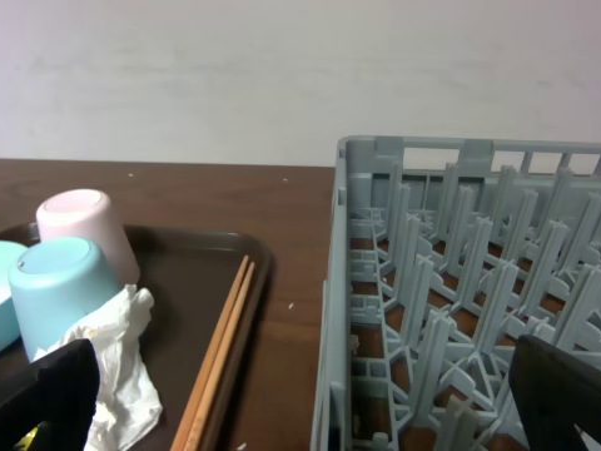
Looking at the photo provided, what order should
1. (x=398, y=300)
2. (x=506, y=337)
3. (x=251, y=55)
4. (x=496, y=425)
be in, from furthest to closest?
(x=251, y=55), (x=398, y=300), (x=506, y=337), (x=496, y=425)

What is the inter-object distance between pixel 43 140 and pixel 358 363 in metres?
0.60

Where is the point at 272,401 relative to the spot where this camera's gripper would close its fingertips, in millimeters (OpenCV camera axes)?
(-19, 83, 176)

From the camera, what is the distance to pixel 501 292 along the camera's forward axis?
10.18 inches

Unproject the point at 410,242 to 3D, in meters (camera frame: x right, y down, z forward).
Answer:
(0.082, 0.013, 0.305)

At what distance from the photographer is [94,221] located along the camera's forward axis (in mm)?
321

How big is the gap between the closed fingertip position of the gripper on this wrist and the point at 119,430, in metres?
0.20

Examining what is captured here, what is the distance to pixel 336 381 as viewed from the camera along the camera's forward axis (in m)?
0.17

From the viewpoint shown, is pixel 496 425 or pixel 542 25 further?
pixel 542 25

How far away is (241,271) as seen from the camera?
377 millimetres

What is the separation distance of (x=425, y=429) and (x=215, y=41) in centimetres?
50.1

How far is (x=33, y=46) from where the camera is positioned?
55.6 cm

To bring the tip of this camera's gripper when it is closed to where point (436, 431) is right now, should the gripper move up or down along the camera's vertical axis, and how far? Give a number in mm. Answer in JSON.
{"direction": "down", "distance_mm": 91}

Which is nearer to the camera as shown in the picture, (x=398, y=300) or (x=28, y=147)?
(x=398, y=300)

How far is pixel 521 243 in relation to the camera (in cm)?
36.4

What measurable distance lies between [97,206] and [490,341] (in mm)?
315

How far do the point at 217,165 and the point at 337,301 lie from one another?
45.0 centimetres

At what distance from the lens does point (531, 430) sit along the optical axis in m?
0.08

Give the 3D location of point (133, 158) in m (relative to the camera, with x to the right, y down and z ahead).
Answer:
(-0.257, -0.103, 0.627)

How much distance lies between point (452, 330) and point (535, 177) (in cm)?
19.0

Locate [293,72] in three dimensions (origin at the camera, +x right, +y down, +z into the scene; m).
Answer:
(-0.009, -0.206, 0.544)

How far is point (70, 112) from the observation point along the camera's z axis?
599mm

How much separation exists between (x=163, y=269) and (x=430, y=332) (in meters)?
0.27

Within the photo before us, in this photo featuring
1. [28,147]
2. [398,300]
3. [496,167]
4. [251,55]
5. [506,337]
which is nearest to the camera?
[506,337]

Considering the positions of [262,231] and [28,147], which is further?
[28,147]

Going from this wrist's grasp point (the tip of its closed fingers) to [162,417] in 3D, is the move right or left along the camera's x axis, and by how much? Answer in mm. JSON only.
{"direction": "left", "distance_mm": 88}

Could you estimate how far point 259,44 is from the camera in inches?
20.87
